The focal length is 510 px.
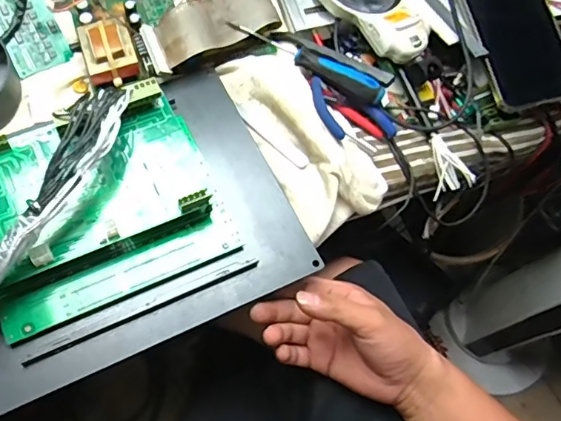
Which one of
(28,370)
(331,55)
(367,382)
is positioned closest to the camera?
(28,370)

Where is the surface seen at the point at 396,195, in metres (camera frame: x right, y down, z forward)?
(0.111, -0.015, 0.528)

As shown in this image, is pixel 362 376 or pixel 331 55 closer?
pixel 362 376

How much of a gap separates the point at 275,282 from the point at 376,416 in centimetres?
15.5

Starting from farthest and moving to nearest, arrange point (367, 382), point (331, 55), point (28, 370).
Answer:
point (331, 55) > point (367, 382) > point (28, 370)

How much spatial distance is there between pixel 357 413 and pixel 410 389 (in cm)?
5.9

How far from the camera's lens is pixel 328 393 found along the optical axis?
0.49 meters

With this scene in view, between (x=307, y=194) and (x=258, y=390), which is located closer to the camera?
(x=307, y=194)

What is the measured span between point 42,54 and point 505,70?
474 mm

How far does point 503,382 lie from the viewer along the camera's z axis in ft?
3.77

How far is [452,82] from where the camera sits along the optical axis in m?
0.56

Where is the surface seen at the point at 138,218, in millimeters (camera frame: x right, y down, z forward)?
(-114, 6, 396)

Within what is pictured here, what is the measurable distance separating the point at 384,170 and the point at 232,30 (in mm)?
199

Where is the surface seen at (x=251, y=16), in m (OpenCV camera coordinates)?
(-0.030, -0.188, 0.497)

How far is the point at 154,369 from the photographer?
0.99 metres

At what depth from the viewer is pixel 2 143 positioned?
0.39 meters

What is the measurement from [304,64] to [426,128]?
5.37 inches

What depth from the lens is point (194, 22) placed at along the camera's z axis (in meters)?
0.47

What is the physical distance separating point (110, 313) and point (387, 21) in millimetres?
373

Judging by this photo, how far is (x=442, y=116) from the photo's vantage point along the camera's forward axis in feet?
1.81

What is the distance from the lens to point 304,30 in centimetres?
53.2

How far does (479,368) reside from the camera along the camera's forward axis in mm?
1132

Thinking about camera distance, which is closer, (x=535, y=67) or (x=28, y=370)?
(x=28, y=370)
